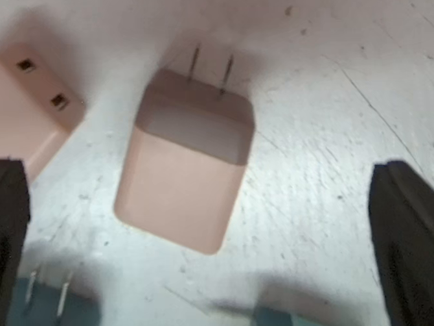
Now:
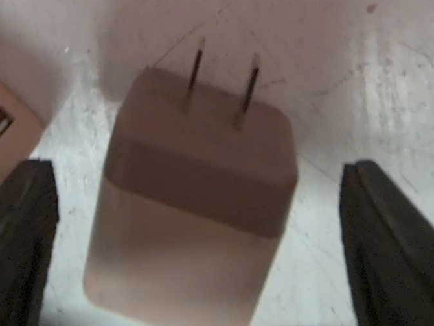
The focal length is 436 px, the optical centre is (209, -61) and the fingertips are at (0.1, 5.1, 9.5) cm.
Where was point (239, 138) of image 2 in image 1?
[219, 105]
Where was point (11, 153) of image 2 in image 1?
[70, 119]
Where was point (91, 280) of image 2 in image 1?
[120, 200]
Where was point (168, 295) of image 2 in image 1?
[171, 209]
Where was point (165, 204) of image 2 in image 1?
[175, 136]
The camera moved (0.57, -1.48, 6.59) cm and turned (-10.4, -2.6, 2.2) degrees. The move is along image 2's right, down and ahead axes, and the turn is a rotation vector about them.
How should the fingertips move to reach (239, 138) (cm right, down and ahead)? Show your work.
In image 1: (219, 105)
Lens distortion: small
With the camera's turn undone = (219, 105) rotated by (10.4, 2.6, -2.2) degrees = (242, 19)
Parallax in y = 19 - 138 = -119 px
Pixels from centre = 19 - (-61) = 80 px
Depth = (focal length × move down - pixels from centre × move ahead) / parallax = (436 × (-1.48) - 80 × 6.59) / (-119) = (-645.28 - 527.2) / (-119) = -1172.48 / (-119) = 9.9 cm
Right of the camera ≈ 0.7 cm
Down from the camera ≈ 4.2 cm
Offset = (right, down, depth) - fingertips = (0.7, 4.2, 9.9) - (0.1, 5.1, 9.5) = (0.6, -0.9, 0.4) cm
Between the fingers? maybe
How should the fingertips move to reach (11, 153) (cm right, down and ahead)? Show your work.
In image 1: (70, 119)
Lens distortion: small
With the camera's turn undone = (70, 119) rotated by (10.4, 2.6, -2.2) degrees = (104, 35)
Parallax in y = 35 - 153 = -118 px
Pixels from centre = 35 - (-61) = 96 px
Depth = (focal length × move down - pixels from centre × move ahead) / parallax = (436 × (-1.48) - 96 × 6.59) / (-118) = (-645.28 - 632.64) / (-118) = -1277.92 / (-118) = 10.8 cm
Right of the camera ≈ -4.9 cm
Down from the camera ≈ 4.9 cm
Offset = (right, down, depth) - fingertips = (-4.9, 4.9, 10.8) - (0.1, 5.1, 9.5) = (-5.0, -0.2, 1.3) cm
Between the fingers? maybe
